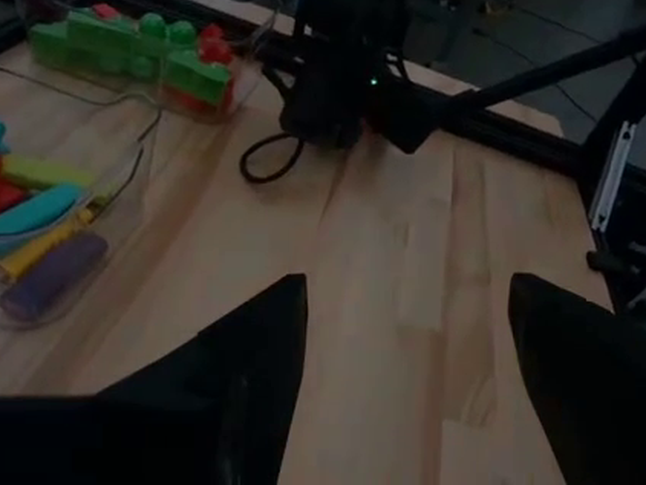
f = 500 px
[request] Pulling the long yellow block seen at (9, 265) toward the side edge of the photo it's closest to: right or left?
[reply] left
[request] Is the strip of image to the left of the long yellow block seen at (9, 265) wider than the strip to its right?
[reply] no
